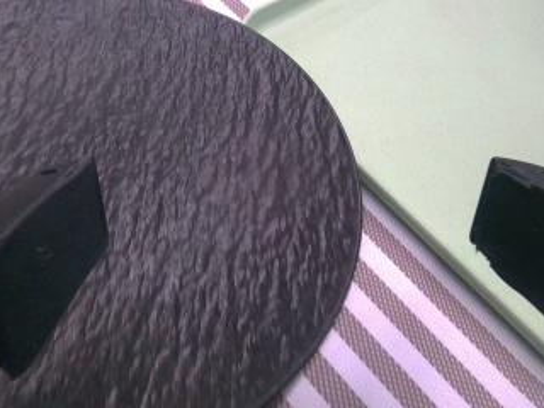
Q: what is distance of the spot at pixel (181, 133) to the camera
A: about 6.8 inches
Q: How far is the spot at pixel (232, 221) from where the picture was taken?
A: about 6.2 inches
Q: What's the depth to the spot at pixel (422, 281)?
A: about 7.0 inches
